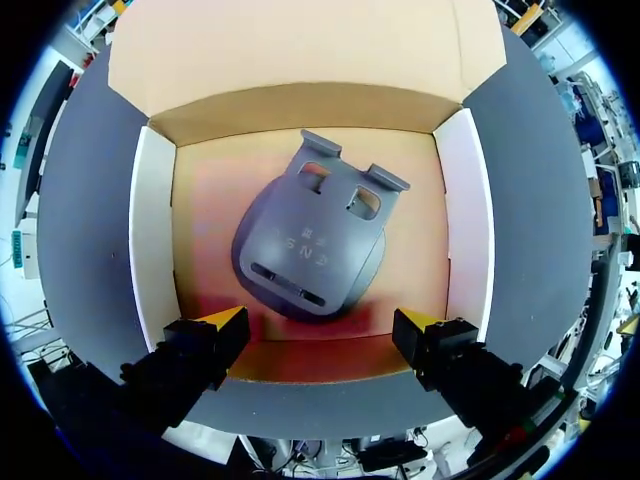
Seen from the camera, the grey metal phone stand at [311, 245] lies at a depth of 100 mm.
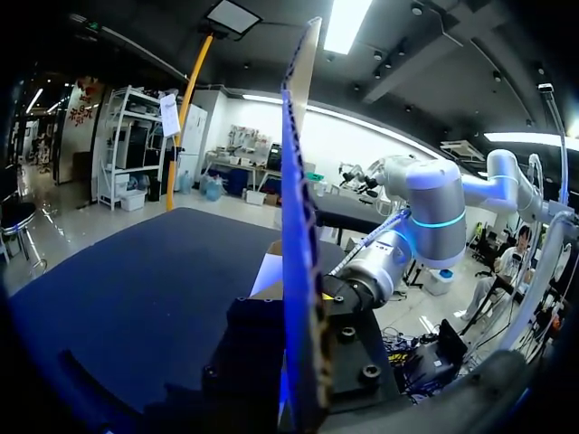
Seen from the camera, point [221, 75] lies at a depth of 3843 mm.
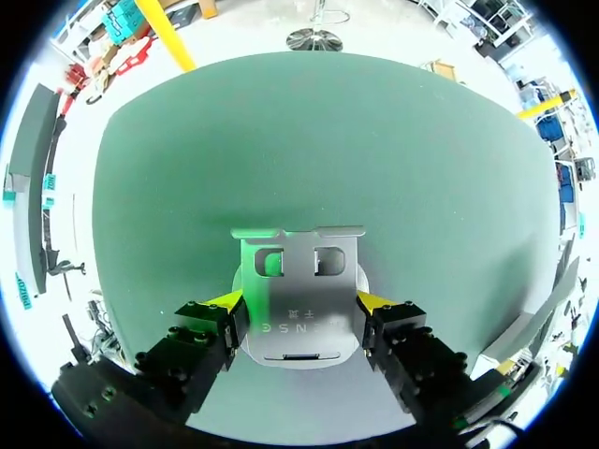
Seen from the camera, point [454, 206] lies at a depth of 158 mm.
